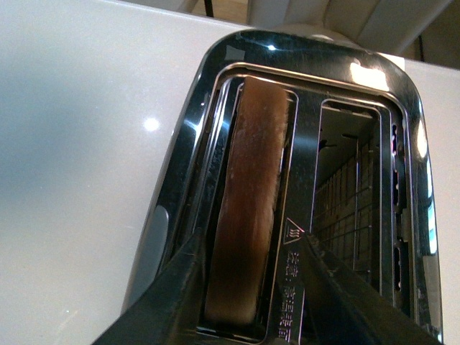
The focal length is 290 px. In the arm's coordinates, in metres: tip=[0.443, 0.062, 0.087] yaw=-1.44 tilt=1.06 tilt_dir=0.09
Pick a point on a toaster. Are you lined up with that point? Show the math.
Toaster: pixel (372, 261)
Going straight down, the gripper lands at: (239, 264)
Gap right in the image ≈ 0.071 m
Gap up in the image ≈ 0.007 m
Image right, in the arm's axes = (cos(yaw), sin(yaw)) = (cos(-1.44), sin(-1.44)) = (0.130, -0.991)
Image up, in the arm's axes = (-sin(yaw), cos(yaw)) = (0.991, 0.130)
Move = gap right * image right + gap up * image up = 0.071 * (0.130, -0.991) + 0.007 * (0.991, 0.130) = (0.016, -0.069) m
New position = tip + move = (0.443, 0.062) + (0.016, -0.069) = (0.459, -0.007) m
Length of the move = sqrt(0.016^2 + (-0.069)^2) = 0.071 m
Lined up (within 0.02 m)? 0.071 >= 0.02, so no
